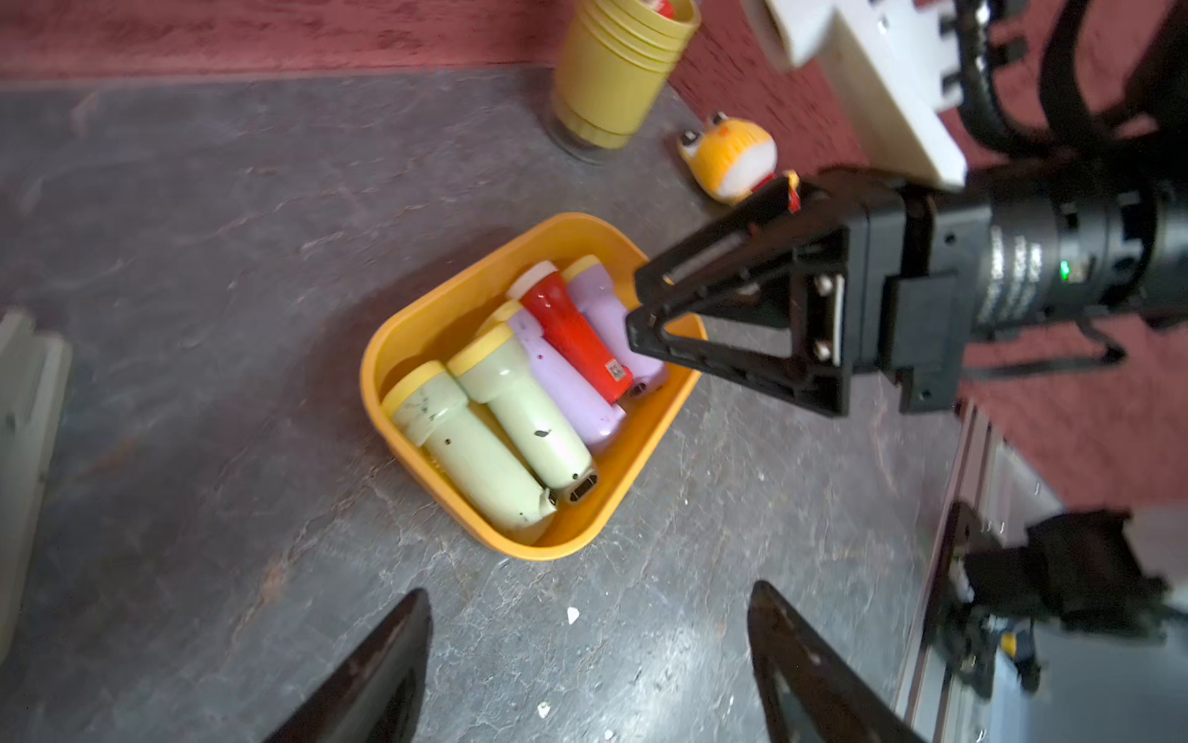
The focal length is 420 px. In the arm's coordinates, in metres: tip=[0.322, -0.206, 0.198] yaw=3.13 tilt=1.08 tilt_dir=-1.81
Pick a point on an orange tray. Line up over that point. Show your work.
Orange tray: at (430, 329)
Going straight down, the gripper lands at: (461, 630)
Gap right in the picture ≈ -0.052 m
Gap up in the picture ≈ 0.156 m
Picture right, in the arm's axes = (cos(yaw), sin(yaw)) = (cos(3.13), sin(3.13)) = (-1.000, 0.012)
Picture up, in the arm's axes = (-sin(yaw), cos(yaw)) = (-0.012, -1.000)
Move = gap right · picture right + gap up · picture up = -0.052 · (-1.000, 0.012) + 0.156 · (-0.012, -1.000) = (0.050, -0.157) m
Goal = tip + move = (0.322, -0.206) + (0.050, -0.157) = (0.372, -0.363) m
Distance to move = √(0.050² + (-0.157)²) = 0.165 m
Already lined up (within 0.02 m)? 0.165 ≥ 0.02, so no
